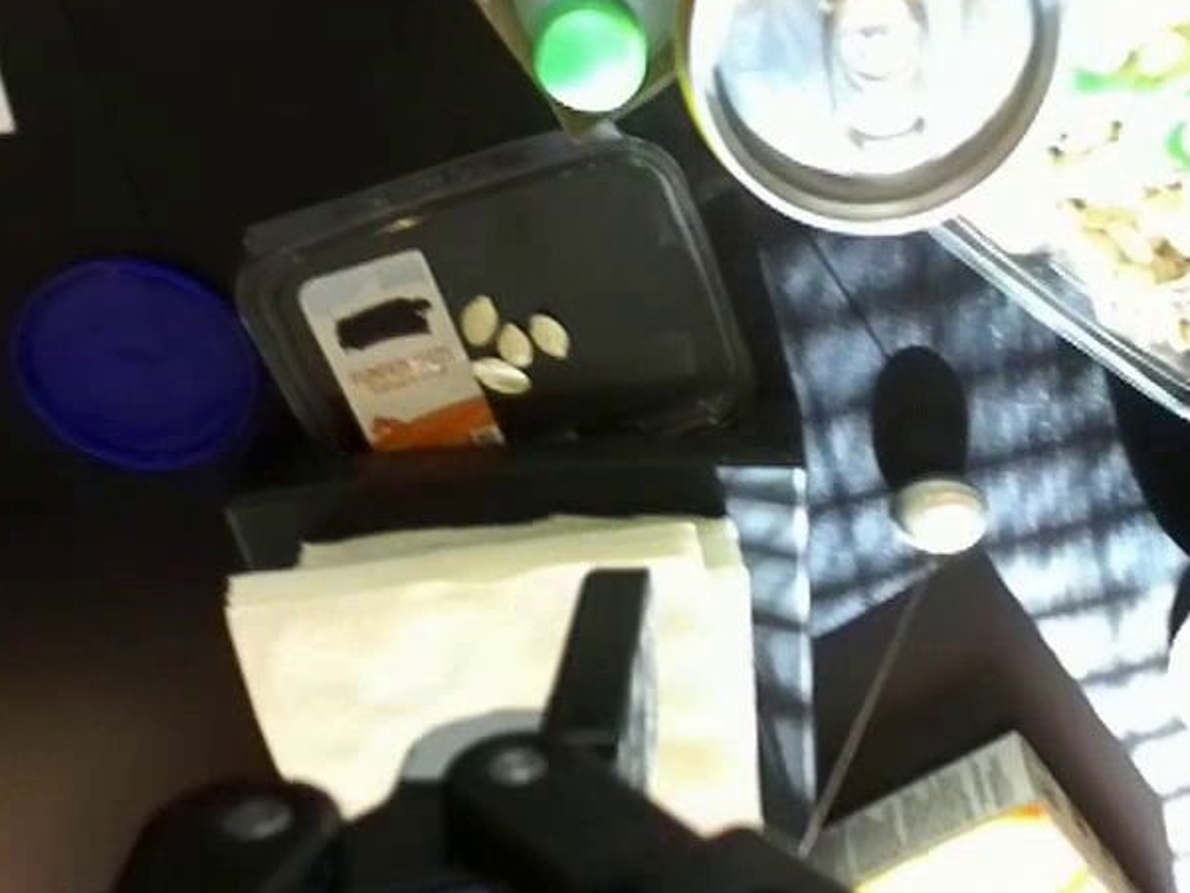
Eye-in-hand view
To drag the blue lid toward the middle of the image, which side of it do you hold, left or right?
Answer: right
A vertical line starts at the photo's centre and slides sideways. To cross the blue lid before reaching a side edge, which way should it slide, right or left?
Answer: left
